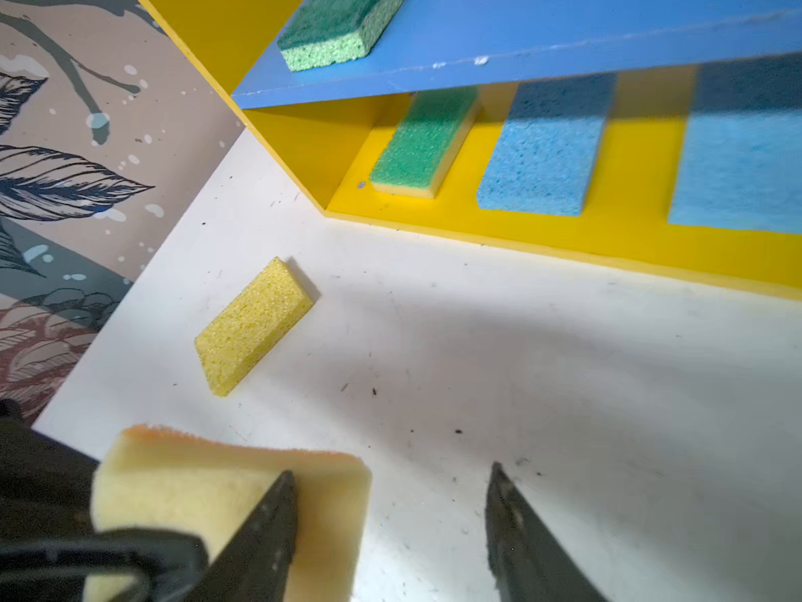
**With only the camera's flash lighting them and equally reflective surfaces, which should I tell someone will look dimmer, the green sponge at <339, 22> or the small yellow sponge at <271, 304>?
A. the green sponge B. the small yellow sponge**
B

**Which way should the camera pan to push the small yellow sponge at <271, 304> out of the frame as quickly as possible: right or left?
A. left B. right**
B

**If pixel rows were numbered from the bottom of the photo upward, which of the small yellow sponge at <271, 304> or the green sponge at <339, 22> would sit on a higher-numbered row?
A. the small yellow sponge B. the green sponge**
B

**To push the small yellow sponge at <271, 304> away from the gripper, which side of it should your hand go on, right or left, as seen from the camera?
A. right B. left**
A

